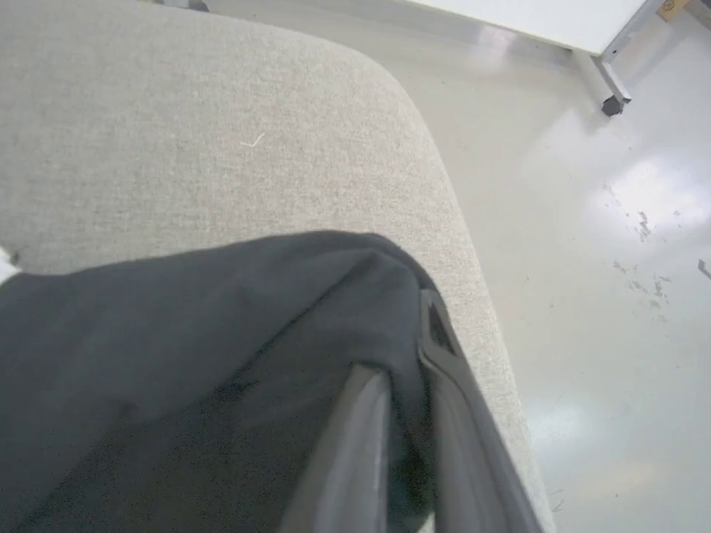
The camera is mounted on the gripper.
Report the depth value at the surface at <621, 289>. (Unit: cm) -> The range from the camera to the surface at <621, 289> is 69.3 centimetres.
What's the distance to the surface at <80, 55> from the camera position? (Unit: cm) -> The estimated depth of the surface at <80, 55> from the camera is 19.3 centimetres.
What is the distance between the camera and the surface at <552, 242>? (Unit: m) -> The camera sees the surface at <552, 242> at a depth of 0.701 metres.
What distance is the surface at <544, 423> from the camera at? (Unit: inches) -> The distance from the camera to the surface at <544, 423> is 21.1 inches.
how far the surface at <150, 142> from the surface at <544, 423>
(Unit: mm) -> Between the surface at <150, 142> and the surface at <544, 423>, the distance is 609 millimetres.
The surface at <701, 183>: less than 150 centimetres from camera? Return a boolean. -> True
